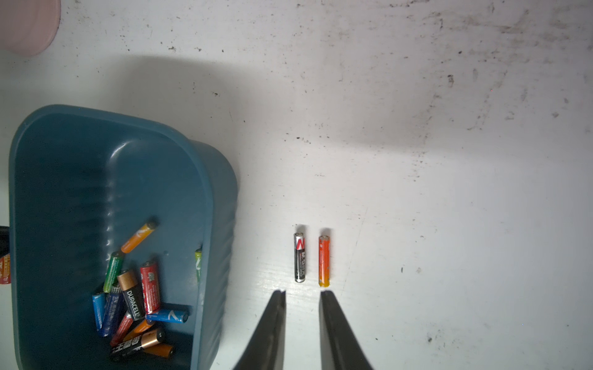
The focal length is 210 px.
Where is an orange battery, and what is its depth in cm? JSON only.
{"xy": [147, 229], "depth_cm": 20.8}
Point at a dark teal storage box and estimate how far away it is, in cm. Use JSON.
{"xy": [103, 170], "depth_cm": 21.0}
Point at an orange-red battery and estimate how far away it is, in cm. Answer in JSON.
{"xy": [149, 270], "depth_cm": 21.1}
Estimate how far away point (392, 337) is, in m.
0.20
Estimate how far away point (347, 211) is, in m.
0.19
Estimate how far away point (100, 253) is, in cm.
22.0
